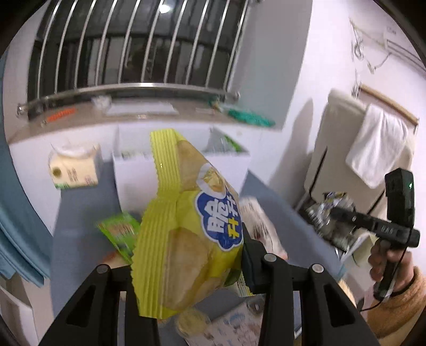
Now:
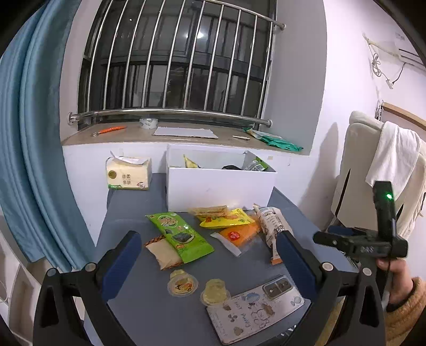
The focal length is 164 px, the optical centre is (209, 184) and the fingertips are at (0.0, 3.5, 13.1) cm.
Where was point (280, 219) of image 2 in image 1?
[259, 215]
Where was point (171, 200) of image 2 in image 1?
[122, 198]
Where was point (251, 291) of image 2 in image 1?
[234, 311]
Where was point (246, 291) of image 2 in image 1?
[228, 311]
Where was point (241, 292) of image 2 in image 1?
[222, 314]
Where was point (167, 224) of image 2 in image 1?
[119, 233]
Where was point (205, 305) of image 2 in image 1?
[183, 336]
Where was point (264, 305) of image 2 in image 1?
[251, 326]
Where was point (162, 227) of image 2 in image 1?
[113, 239]
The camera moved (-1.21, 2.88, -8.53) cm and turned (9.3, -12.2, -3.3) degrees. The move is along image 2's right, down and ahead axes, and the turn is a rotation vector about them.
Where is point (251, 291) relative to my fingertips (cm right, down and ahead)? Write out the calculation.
In image 1: (234, 311)
Lens distortion: too large to triangulate
Estimated depth ~ 22.0 cm
Right of the camera ~ 6.8 cm
Down from the camera ~ 17.4 cm
From the fingertips = (right, down, depth) - fingertips = (6.8, 17.4, 22.0) - (0.0, 3.5, 13.1) = (6.8, 13.9, 8.9) cm
Would the fingertips close on that exact spot? no
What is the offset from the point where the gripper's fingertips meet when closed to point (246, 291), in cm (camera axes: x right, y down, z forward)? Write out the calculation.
In image 1: (228, 311)
Lens distortion: too large to triangulate
Estimated depth ~ 22.1 cm
Right of the camera ~ 6.0 cm
Down from the camera ~ 17.4 cm
From the fingertips = (right, down, depth) - fingertips = (6.0, 17.4, 22.1) - (0.0, 3.5, 13.1) = (6.0, 13.9, 9.0) cm
Would the fingertips close on that exact spot? no
